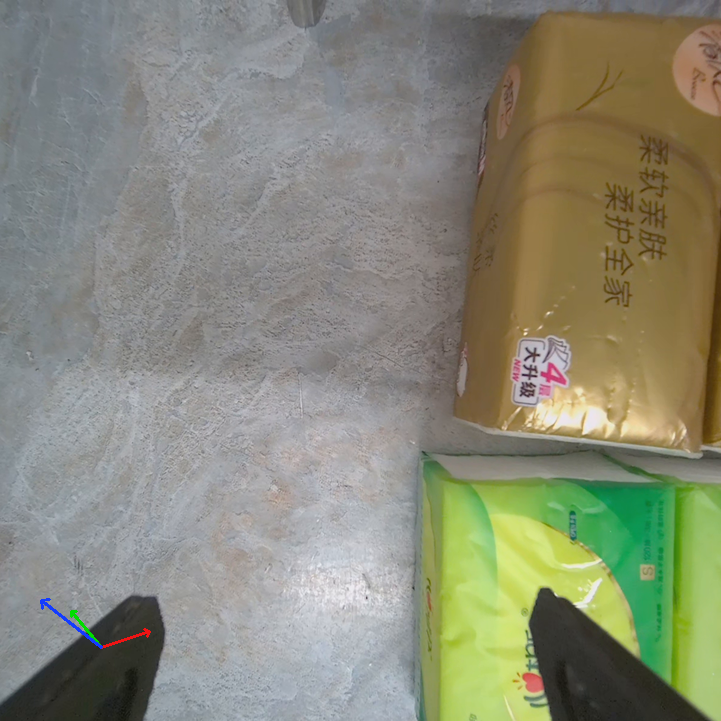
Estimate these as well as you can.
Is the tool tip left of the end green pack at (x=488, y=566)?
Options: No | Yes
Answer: Yes
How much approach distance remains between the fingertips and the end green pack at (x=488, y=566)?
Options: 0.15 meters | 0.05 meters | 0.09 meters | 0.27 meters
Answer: 0.05 meters
